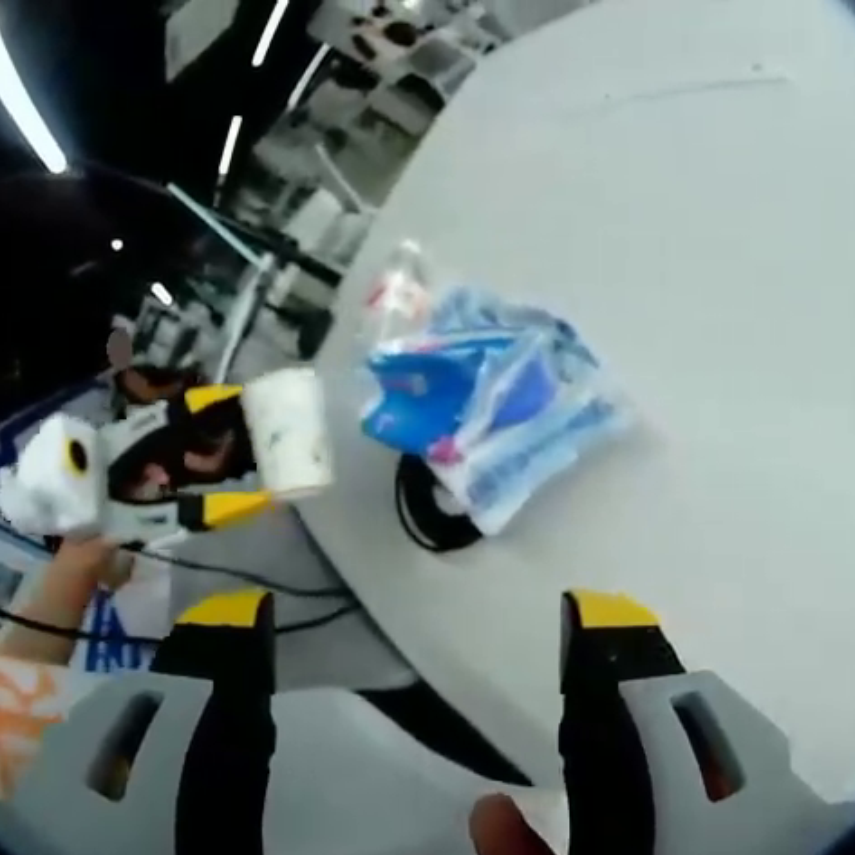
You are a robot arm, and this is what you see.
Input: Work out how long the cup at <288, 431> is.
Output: 8.6 centimetres.
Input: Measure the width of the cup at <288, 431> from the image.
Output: 5.5 centimetres.
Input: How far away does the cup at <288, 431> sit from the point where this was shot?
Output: 24.5 centimetres.
